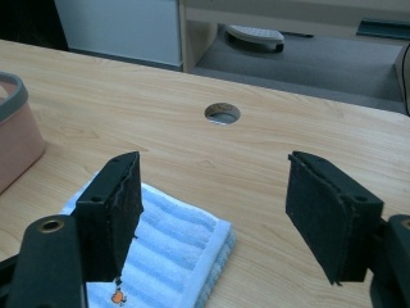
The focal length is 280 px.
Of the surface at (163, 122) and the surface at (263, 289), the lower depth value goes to the surface at (263, 289).
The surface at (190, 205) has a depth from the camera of 10.1 inches.
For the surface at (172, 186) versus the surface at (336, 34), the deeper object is the surface at (336, 34).
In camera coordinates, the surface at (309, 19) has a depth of 47.1 inches.
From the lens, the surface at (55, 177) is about 11.9 inches away.
